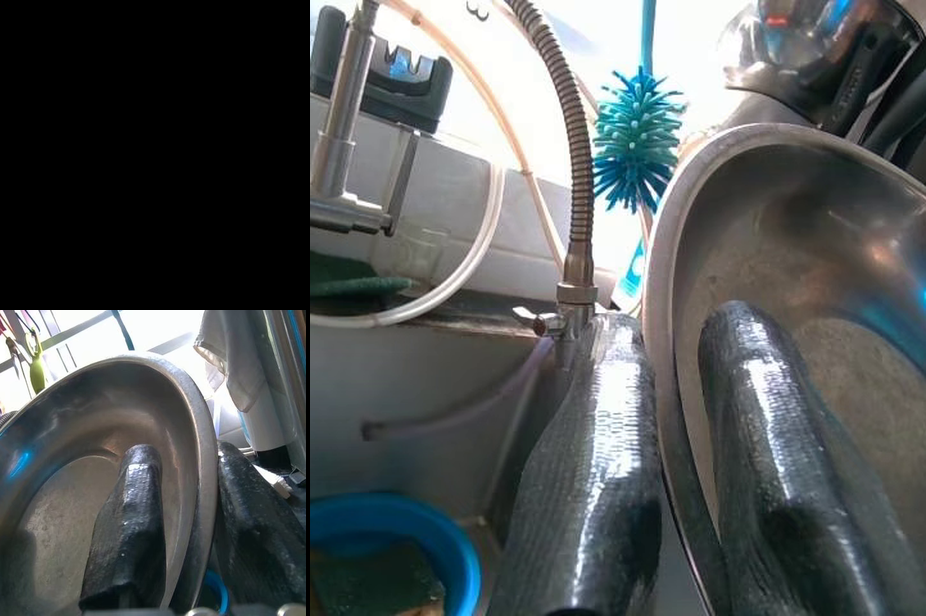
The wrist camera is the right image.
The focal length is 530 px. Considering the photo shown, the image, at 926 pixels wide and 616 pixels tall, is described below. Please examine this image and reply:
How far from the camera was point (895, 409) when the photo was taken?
0.182 m

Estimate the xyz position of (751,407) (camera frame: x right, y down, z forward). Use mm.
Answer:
(18, 13, 67)

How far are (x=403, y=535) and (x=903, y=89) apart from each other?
540mm

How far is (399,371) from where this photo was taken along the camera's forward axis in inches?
16.80

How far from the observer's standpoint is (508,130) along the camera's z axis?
0.378 metres

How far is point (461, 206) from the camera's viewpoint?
1.449ft

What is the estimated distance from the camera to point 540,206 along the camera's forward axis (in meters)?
0.410

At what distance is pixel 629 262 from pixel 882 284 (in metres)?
0.334

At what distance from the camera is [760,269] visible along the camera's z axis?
173 mm

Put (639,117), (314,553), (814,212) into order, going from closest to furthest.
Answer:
(814,212) < (639,117) < (314,553)

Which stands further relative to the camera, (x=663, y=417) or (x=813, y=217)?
(x=813, y=217)

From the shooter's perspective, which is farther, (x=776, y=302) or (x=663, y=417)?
(x=776, y=302)

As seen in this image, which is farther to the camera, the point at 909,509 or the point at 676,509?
the point at 909,509

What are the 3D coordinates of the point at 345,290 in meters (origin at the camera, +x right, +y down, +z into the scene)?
(-0.194, -0.012, 0.370)

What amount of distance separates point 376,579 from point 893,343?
16.65 inches

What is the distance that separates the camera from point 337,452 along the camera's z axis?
1.394 feet

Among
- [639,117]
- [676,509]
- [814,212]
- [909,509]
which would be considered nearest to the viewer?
[676,509]

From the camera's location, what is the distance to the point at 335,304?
1.222ft

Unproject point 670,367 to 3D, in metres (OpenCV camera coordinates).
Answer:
(0.009, 0.010, 0.088)

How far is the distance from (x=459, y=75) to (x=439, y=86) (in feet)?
0.066

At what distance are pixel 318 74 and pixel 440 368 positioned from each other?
9.32 inches

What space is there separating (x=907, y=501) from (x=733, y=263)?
9.7 centimetres

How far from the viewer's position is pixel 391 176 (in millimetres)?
382
